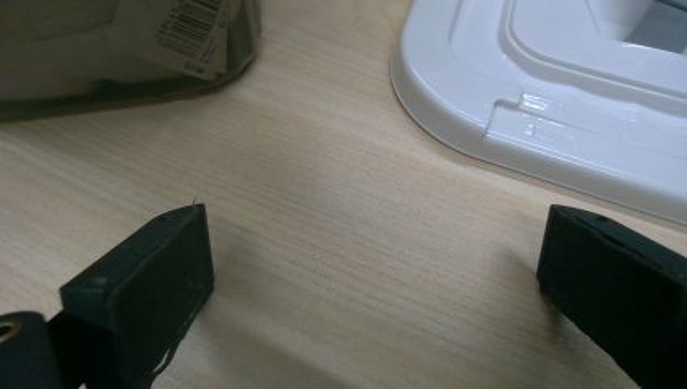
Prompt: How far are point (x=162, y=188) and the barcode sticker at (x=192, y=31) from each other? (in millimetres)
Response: 50 millimetres.

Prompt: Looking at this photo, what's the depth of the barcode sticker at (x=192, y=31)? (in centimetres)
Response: 10.7 centimetres.

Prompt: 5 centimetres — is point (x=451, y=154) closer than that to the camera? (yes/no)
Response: No.

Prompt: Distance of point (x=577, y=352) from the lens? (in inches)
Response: 3.5 inches.

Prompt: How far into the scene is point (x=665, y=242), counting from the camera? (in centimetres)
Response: 10.2 centimetres.

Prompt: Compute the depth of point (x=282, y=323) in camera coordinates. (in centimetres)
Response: 9.3 centimetres.

